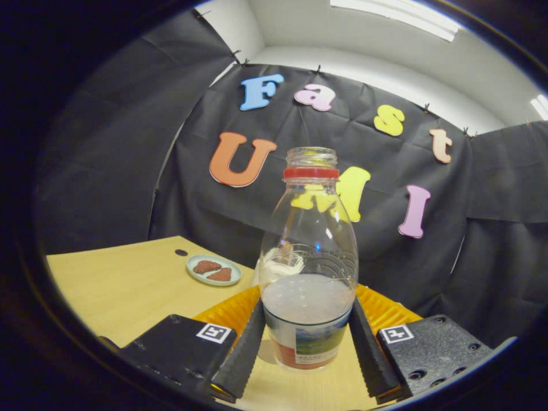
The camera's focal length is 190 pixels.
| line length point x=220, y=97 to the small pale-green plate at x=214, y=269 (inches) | 43.0 |
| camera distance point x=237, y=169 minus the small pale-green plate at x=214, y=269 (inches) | 10.5 |
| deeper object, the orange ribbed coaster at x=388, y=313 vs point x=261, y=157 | point x=261, y=157 |
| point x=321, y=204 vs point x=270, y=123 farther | point x=270, y=123 |
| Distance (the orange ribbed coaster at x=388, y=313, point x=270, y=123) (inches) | 39.8 |
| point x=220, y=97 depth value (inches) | 37.6 |
